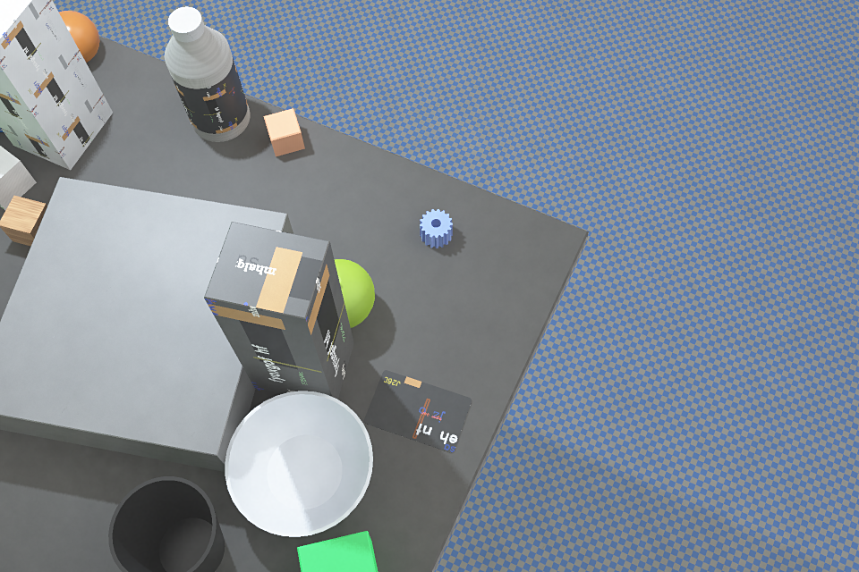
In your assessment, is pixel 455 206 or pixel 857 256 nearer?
pixel 455 206

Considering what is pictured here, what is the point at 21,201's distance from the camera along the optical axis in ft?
3.00

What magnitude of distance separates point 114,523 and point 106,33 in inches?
61.04

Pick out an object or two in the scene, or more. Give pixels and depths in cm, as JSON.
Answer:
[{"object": "cup", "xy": [165, 529], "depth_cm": 80.8}, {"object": "box", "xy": [282, 309], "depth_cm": 67.5}]

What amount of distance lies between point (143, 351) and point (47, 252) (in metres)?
0.14

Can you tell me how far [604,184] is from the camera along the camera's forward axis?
1.85m

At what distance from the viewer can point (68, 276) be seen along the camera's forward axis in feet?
2.79

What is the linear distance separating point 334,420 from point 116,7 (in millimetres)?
1540

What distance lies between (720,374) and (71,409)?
120.5cm

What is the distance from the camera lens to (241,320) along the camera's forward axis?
706 millimetres

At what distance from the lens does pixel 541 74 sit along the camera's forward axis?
6.440 feet

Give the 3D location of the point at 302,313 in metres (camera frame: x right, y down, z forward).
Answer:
(-0.090, 0.019, 0.673)

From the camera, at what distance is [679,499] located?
1.59 m

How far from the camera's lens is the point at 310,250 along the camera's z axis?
2.278 feet

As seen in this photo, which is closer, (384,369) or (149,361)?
(149,361)

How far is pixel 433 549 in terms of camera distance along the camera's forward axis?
80.4cm

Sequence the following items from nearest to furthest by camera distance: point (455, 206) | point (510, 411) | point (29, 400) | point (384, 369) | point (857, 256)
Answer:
point (29, 400)
point (384, 369)
point (455, 206)
point (510, 411)
point (857, 256)

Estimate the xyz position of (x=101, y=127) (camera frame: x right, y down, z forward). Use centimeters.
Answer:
(-34.3, -16.6, 98.9)
